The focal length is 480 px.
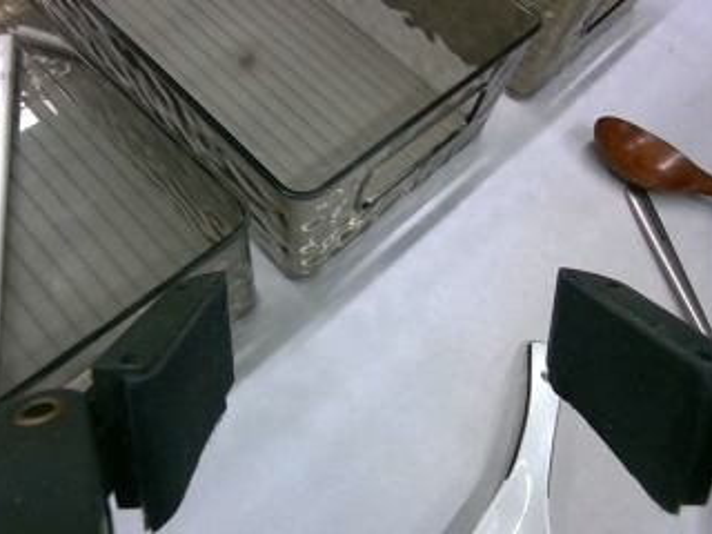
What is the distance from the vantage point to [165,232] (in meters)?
0.236

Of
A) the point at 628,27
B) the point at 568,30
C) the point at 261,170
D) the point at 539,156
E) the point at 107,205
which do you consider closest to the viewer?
the point at 261,170

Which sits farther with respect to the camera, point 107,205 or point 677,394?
point 107,205

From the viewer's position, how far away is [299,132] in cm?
27.0

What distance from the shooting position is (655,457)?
2.96 inches

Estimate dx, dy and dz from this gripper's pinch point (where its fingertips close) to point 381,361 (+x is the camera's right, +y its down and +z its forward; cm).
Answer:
(0.3, 3.6, 11.1)

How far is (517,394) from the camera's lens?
0.739 feet

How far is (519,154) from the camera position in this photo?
285 mm

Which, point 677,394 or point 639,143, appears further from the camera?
point 639,143

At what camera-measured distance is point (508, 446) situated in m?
0.215

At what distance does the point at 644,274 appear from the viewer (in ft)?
0.854

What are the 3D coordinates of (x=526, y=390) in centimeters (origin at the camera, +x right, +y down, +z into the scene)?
(8.0, 5.8, 22.6)

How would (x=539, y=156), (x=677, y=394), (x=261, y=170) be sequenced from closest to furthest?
(x=677, y=394), (x=261, y=170), (x=539, y=156)

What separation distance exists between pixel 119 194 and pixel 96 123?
0.153 ft

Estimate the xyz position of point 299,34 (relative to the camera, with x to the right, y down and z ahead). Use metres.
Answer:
(-0.036, -0.146, 0.302)

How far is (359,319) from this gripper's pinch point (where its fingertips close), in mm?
119

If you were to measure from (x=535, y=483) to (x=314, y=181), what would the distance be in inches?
7.04

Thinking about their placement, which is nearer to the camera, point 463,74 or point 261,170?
point 261,170

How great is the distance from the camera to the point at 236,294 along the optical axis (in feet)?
0.653

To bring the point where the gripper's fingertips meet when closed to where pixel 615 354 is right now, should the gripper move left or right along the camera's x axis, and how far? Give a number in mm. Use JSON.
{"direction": "right", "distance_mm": 35}

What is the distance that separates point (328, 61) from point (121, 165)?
0.136 meters

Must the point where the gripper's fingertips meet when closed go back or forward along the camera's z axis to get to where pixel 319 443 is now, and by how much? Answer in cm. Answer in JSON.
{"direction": "forward", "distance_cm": 9.2}

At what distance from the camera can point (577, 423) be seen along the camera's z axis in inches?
8.77

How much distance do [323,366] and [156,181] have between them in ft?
0.412

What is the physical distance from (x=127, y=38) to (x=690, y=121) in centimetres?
33.3

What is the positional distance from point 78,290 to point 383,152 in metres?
0.152

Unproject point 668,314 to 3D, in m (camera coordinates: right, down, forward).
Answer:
(0.051, 0.008, 0.079)
